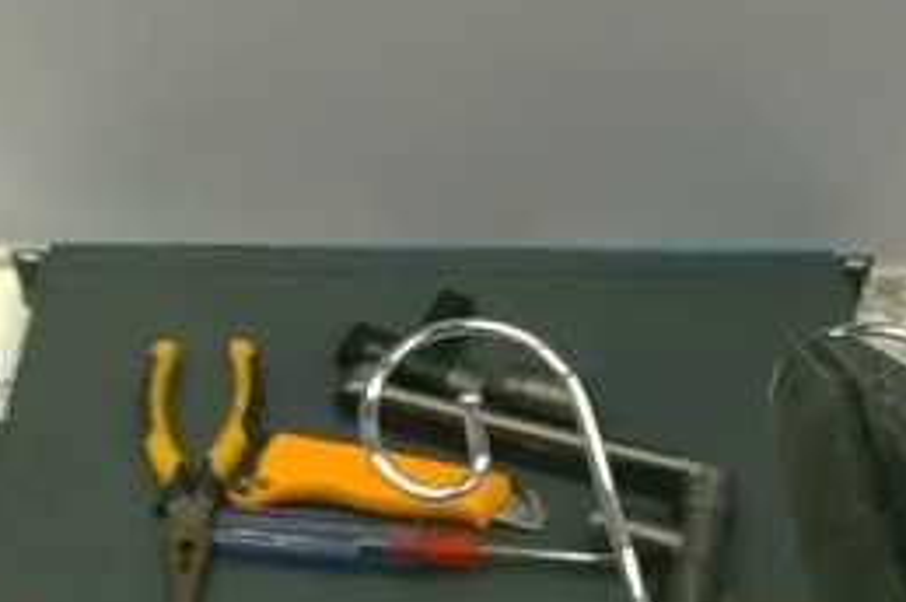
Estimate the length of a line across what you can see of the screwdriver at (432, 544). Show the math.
Physical size ≈ 18.0 cm
Edges: (214, 533), (609, 554)
Size in pixels = √((609 - 214)² + (554 - 533)²) = 396 px
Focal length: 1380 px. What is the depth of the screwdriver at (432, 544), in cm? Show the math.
Depth = focal length × physical size / size in pixels = 1380 × 18.0 / 396 = 62.7 cm
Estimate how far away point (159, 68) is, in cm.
72.4
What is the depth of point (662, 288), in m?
0.749
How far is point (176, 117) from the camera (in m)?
0.748
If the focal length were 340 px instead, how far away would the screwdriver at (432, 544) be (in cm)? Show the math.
Depth = focal length × physical size / size in pixels = 340 × 18.0 / 396 = 15.5 cm
